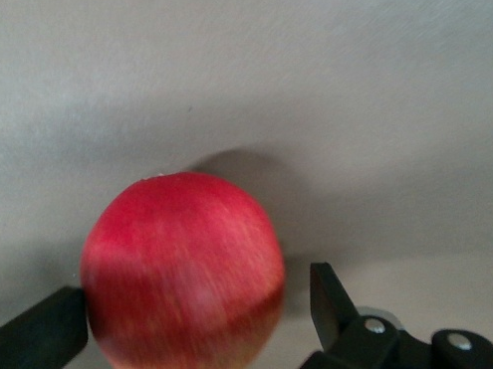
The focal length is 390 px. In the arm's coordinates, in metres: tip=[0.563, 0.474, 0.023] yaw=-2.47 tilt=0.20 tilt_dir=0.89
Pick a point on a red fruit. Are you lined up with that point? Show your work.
Red fruit: at (183, 269)
Spot straight below the gripper: (197, 271)
Gap right in the picture ≈ 0.005 m (as if seen from straight overhead; perspective puts the point's pixel left of the landing spot)
Gap up in the picture ≈ 0.020 m
Picture right, in the arm's axes = (cos(yaw), sin(yaw)) = (cos(-2.47), sin(-2.47)) = (-0.783, -0.622)
Picture up, in the arm's axes = (-sin(yaw), cos(yaw)) = (0.622, -0.783)
Move = gap right · picture right + gap up · picture up = 0.005 · (-0.783, -0.622) + 0.020 · (0.622, -0.783) = (0.009, -0.019) m
Goal = tip + move = (0.563, 0.474) + (0.009, -0.019) = (0.572, 0.455) m
Length of the move = √(0.009² + (-0.019)²) = 0.021 m
Lined up (within 0.02 m)? 0.021 ≥ 0.02, so no
